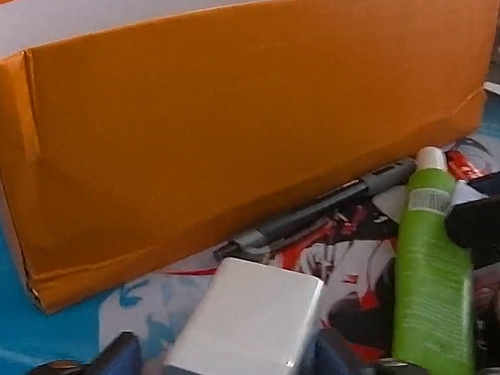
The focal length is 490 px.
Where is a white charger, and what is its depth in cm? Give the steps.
Pixel: (249, 348)
Endpoints: (187, 322), (304, 358)
Apparent size = sqrt((304 - 187)^2 + (358 - 322)^2) = 122 px
True size: about 3.6 cm
Depth = focal length * true size / apparent size = 490 * 3.6 / 122 = 14.5 cm
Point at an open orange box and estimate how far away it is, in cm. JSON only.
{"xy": [230, 99], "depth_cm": 17.3}
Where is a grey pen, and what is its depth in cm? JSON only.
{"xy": [321, 211], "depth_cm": 22.3}
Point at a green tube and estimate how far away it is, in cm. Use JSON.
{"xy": [429, 269], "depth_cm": 17.6}
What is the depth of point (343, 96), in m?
0.203
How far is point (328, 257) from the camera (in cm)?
20.8
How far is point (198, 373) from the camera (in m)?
0.130
